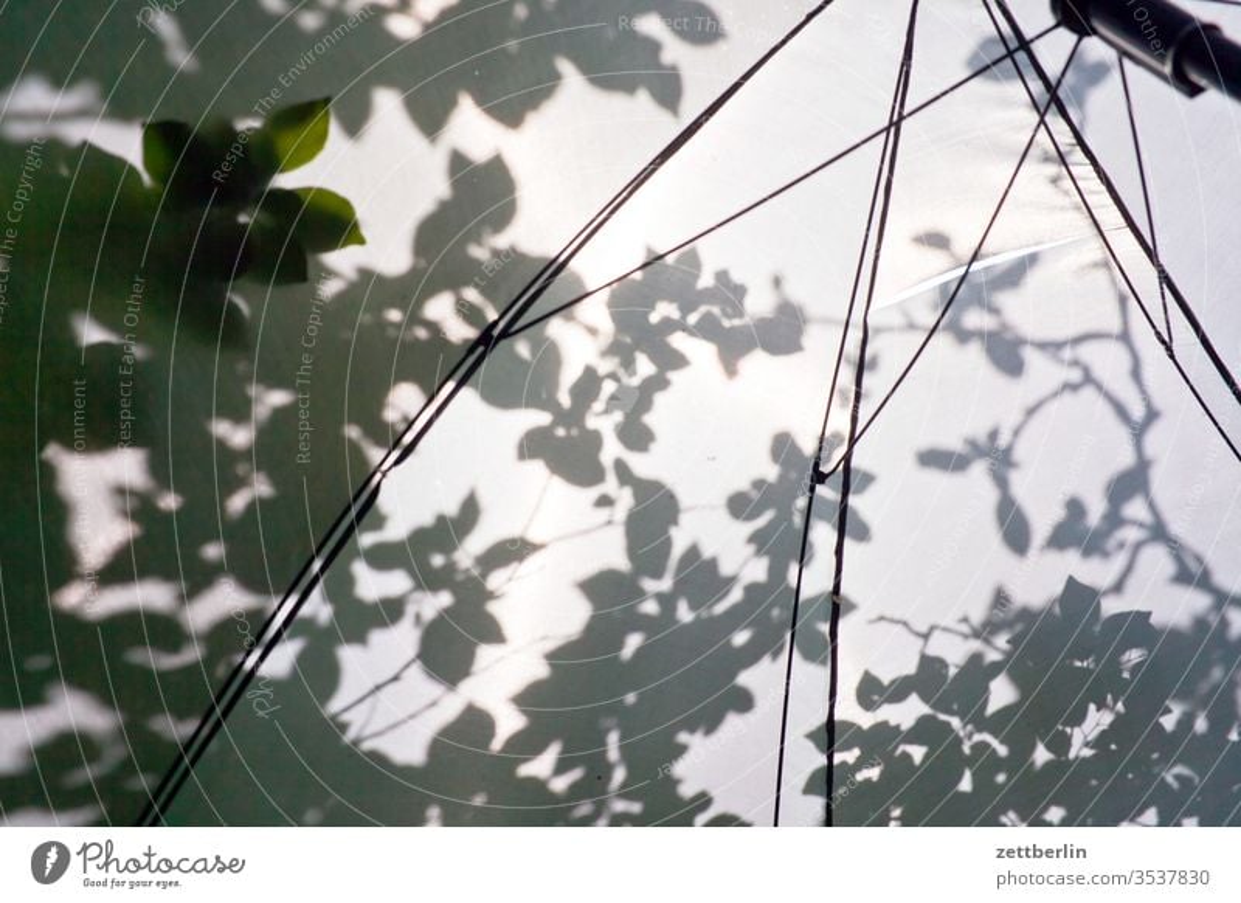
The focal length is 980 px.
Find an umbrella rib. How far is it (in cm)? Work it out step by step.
Pixel: (771, 193)
Endpoints: (501, 337), (1055, 25)
Size in pixels = √((1055 - 501)² + (337 - 25)²) = 636 px
True size ≈ 29.2 cm
Depth = focal length × true size / size in pixels = 980 × 29.2 / 636 = 45.0 cm
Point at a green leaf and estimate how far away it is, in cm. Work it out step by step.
Pixel: (326, 221)
Endpoints: (293, 193), (363, 244)
Size in pixels = √((363 - 293)² + (244 - 193)²) = 87 px
True size ≈ 3.6 cm
Depth = focal length × true size / size in pixels = 980 × 3.6 / 87 = 40.6 cm
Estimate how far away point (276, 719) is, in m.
0.428
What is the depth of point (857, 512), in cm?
47.8
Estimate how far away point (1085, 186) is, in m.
0.466
